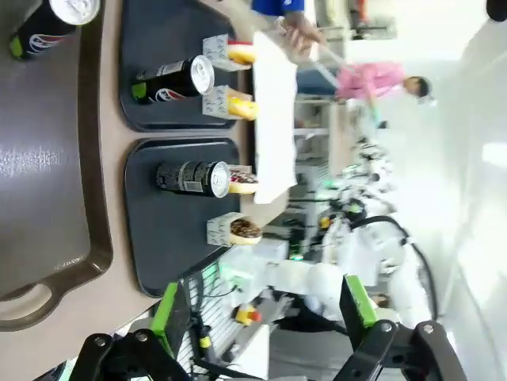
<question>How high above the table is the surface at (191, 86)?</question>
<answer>approximately 0.110 m</answer>
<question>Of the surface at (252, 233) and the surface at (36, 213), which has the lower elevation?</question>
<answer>the surface at (36, 213)</answer>
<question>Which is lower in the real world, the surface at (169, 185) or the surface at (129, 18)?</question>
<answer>the surface at (129, 18)</answer>
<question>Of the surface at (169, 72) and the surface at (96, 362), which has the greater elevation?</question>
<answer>the surface at (96, 362)</answer>
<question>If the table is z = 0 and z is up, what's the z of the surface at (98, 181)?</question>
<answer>approximately 0.019 m</answer>
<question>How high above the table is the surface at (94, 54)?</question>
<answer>approximately 0.017 m</answer>
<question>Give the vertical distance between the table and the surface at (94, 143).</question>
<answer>approximately 0.019 m</answer>
